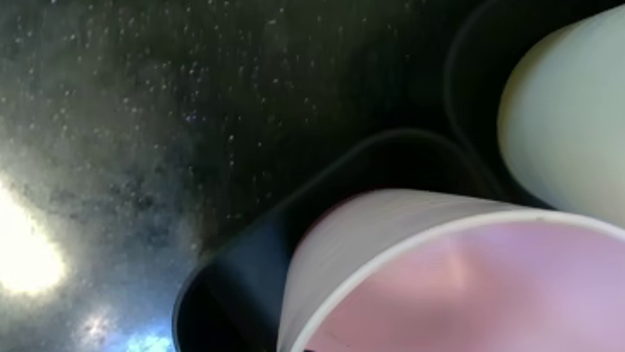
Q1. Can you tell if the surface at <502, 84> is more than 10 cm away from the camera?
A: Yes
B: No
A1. A

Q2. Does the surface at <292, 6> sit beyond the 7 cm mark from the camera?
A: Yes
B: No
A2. A

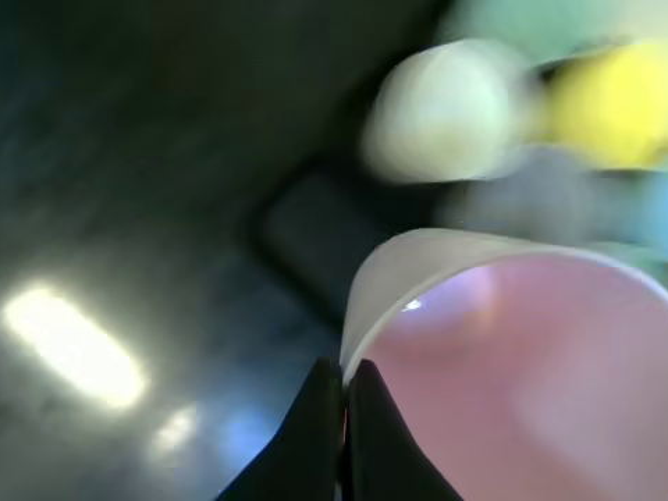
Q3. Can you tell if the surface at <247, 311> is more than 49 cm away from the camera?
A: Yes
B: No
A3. B

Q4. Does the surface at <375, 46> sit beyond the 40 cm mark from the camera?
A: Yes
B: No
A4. B

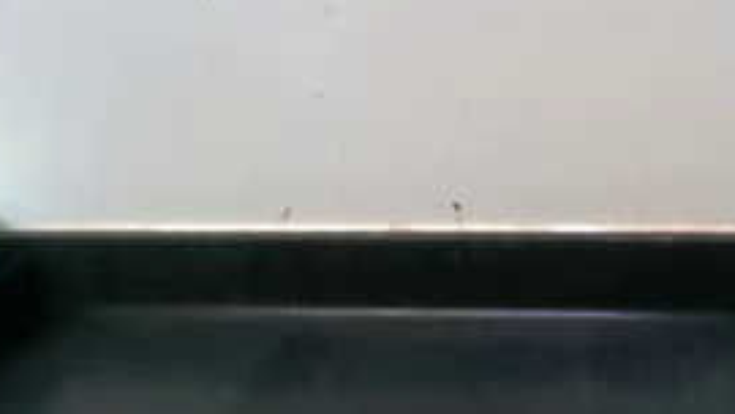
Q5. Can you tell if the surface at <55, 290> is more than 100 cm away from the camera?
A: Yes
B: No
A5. B

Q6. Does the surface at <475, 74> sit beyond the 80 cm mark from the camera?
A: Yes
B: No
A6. B

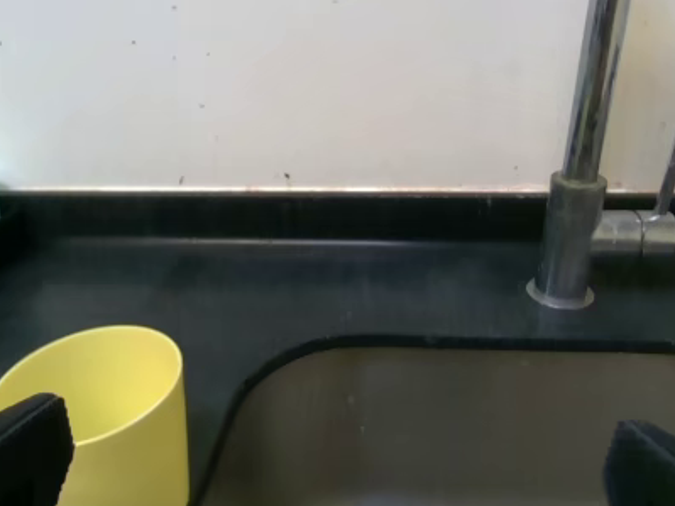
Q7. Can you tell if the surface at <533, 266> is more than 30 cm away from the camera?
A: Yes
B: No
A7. A

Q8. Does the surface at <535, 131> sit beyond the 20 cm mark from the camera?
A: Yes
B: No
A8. A

